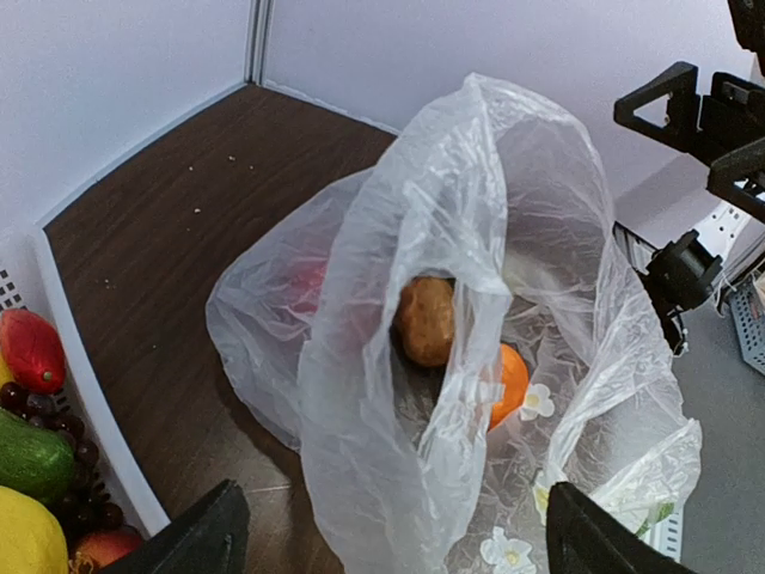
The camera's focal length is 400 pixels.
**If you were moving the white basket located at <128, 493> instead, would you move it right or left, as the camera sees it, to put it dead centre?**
right

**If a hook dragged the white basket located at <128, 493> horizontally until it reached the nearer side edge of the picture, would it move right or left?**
left

